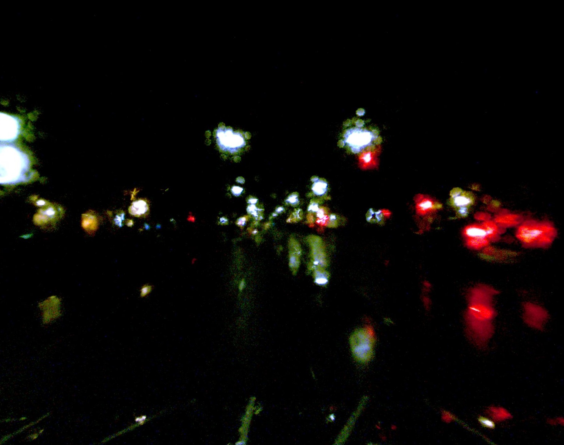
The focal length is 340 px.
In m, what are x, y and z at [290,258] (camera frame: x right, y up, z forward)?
(0.33, -1.73, 16.04)

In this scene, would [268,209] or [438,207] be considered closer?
[268,209]

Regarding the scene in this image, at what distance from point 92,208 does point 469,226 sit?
2185 centimetres

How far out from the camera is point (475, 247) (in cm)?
1050

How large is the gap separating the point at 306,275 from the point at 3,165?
32.5 ft

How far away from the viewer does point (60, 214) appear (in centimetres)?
1898

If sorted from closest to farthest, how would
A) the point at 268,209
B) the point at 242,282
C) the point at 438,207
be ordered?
the point at 242,282, the point at 268,209, the point at 438,207

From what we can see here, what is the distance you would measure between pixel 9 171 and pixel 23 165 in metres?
0.46

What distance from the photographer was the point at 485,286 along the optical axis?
9908 mm

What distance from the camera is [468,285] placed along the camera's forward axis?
950 cm

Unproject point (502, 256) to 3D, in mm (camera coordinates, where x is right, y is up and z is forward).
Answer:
(6226, -976, 10144)

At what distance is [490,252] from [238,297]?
743cm

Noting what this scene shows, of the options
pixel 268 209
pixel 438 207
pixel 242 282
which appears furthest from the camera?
pixel 438 207

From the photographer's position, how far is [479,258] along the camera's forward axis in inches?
409

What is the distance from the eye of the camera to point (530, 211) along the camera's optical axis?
77.5ft

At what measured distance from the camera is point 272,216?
36819 mm

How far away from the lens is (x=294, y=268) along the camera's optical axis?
1285 centimetres

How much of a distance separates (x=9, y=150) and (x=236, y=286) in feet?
26.2

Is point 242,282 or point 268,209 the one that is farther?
point 268,209

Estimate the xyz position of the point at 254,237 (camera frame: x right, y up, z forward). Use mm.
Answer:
(-3088, -1630, 36707)

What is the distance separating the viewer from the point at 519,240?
10.1 meters

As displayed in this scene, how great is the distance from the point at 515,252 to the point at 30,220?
67.7 ft
